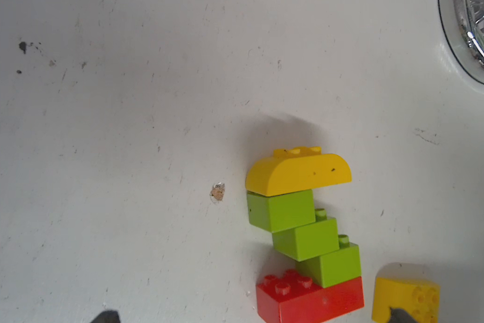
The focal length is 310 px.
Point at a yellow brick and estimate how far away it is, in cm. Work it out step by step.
Location: (413, 295)
Edges: (373, 298), (438, 306)
Apparent size = √((438 - 373)² + (306 - 298)²) = 65 px
Physical size ≈ 5.4 cm
Depth = focal length · physical size / apparent size = 310 · 5.4 / 65 = 25.8 cm
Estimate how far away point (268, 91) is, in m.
0.230
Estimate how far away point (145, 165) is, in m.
0.191
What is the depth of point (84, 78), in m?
0.181
